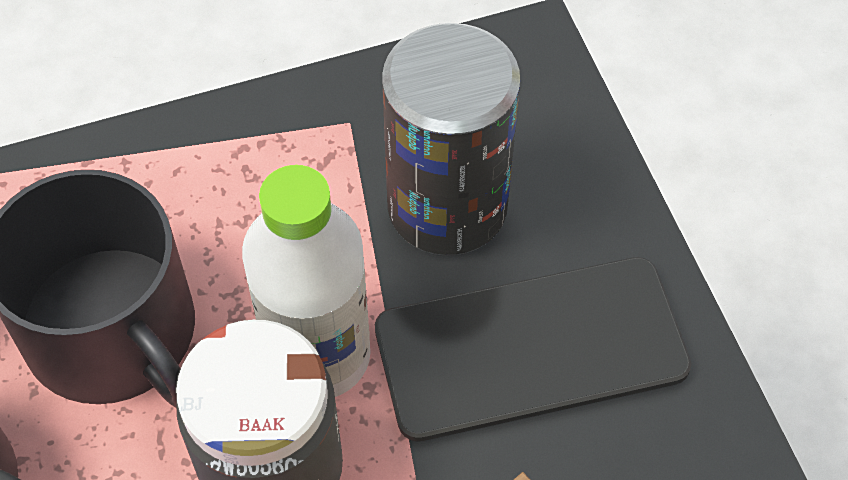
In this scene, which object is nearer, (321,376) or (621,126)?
(321,376)

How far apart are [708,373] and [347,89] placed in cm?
26.3

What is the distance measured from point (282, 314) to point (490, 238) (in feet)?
0.524

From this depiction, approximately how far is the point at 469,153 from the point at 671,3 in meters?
1.036

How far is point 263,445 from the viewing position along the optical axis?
591mm

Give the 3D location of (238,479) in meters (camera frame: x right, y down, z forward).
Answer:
(-0.081, 0.105, 0.608)

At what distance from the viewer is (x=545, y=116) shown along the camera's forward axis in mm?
799

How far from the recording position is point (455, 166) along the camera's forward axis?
67.3 centimetres

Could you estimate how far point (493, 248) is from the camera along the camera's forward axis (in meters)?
0.754

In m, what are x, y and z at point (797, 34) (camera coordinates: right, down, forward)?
(0.433, -0.238, 1.614)

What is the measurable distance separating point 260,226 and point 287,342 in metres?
0.053

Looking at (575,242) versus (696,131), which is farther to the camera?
(696,131)

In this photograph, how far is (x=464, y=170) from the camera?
0.677 m

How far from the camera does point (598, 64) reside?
159.1 cm

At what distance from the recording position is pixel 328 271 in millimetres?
612

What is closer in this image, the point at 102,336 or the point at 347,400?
the point at 102,336

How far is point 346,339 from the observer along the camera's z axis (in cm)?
66.3
